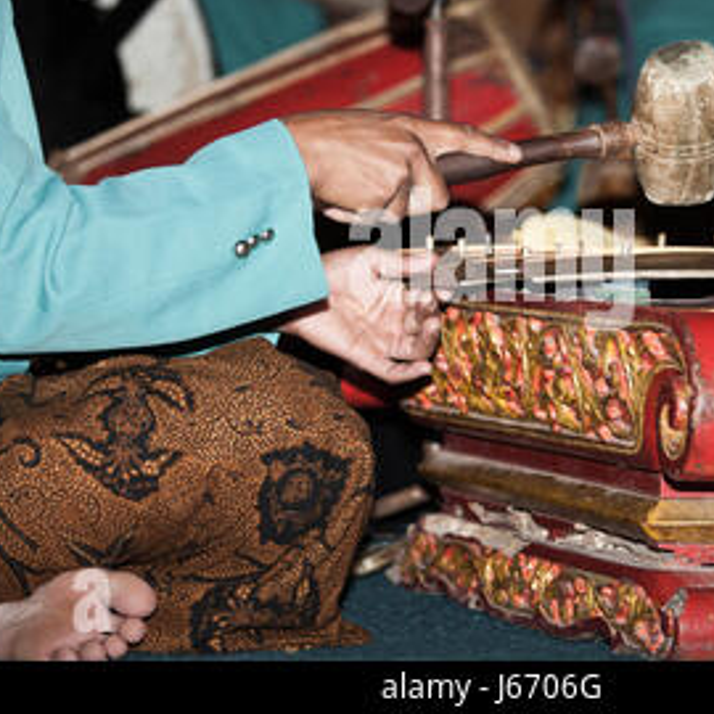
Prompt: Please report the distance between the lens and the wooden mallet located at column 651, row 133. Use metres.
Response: 1.55 m

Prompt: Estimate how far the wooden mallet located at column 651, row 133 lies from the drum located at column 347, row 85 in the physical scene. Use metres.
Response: 0.85 m

